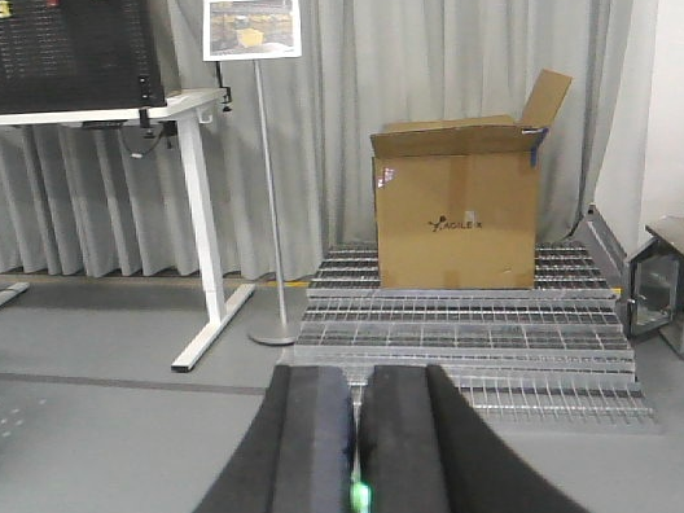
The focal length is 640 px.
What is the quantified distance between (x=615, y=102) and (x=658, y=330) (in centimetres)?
86.3

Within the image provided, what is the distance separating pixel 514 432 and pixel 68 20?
1.683 meters

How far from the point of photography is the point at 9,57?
1904 millimetres

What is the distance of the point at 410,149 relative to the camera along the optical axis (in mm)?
1875

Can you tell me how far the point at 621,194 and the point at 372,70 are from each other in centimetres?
109.1

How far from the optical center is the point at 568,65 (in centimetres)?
230.1

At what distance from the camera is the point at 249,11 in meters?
1.956

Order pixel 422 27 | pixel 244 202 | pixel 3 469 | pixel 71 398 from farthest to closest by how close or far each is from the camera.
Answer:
pixel 244 202 > pixel 422 27 > pixel 71 398 > pixel 3 469

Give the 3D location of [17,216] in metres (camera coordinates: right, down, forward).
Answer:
(-1.450, -0.178, 2.918)

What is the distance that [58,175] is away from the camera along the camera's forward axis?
2779 mm

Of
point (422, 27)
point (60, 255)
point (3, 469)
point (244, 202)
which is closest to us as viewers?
point (3, 469)

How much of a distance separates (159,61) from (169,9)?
17.93 inches

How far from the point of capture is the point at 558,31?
89.53 inches

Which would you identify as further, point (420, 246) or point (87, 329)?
point (87, 329)

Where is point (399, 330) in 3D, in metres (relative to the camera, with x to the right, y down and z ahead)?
(0.179, 0.231, 1.984)

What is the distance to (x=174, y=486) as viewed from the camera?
1598 millimetres

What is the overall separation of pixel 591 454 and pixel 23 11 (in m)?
1.956

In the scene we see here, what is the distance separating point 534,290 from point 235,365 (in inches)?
39.29

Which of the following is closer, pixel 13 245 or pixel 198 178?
pixel 198 178

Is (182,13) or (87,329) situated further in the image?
(87,329)

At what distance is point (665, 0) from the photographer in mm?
2086

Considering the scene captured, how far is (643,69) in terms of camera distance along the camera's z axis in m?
2.219

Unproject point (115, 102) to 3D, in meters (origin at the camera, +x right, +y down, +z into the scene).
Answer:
(-0.662, -0.451, 1.893)
